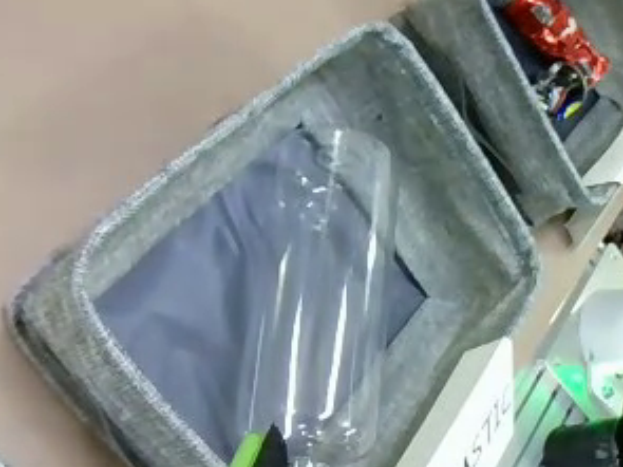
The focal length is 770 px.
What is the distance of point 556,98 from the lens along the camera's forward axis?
0.718m

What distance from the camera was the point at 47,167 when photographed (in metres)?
0.450

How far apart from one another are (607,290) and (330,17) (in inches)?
20.32

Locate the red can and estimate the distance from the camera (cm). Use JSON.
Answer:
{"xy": [548, 13], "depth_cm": 70.8}

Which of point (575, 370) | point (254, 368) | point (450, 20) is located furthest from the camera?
point (575, 370)

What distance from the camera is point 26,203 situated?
0.435 meters

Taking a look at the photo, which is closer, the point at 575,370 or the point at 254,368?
the point at 254,368

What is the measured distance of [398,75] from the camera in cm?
49.8

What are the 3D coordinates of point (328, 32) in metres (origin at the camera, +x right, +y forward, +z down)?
(0.011, 0.607, -0.162)

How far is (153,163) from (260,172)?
75 millimetres

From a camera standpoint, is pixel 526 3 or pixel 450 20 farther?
pixel 526 3

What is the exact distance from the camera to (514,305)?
0.518 metres

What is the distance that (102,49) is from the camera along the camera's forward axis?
49.3 centimetres

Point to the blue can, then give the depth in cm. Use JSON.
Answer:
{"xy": [567, 87], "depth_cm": 72.3}

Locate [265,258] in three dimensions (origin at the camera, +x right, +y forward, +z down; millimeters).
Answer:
(-31, 500, 16)

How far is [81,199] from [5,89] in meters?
0.085

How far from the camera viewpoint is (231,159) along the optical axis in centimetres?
48.7

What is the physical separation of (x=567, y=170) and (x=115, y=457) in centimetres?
39.4

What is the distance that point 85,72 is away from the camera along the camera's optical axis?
0.481m
